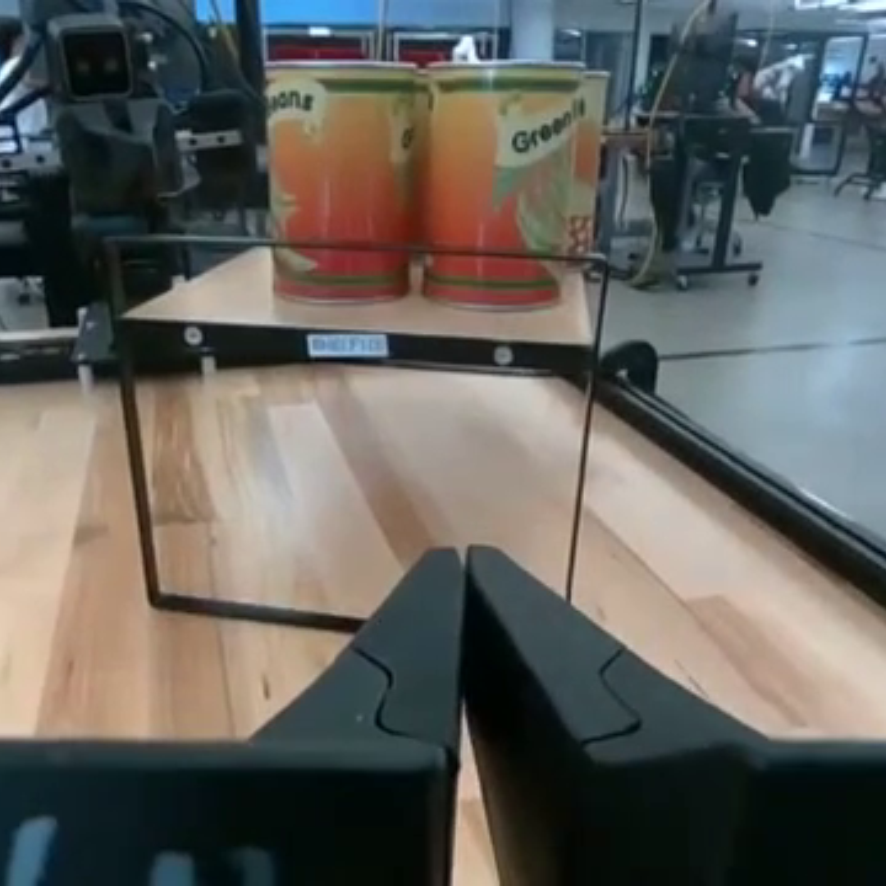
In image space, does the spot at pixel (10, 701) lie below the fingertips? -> yes
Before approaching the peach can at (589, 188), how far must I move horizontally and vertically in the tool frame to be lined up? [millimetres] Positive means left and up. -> [-79, 40]
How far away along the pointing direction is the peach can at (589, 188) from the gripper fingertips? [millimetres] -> 271
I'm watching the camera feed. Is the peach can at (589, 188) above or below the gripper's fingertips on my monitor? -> above
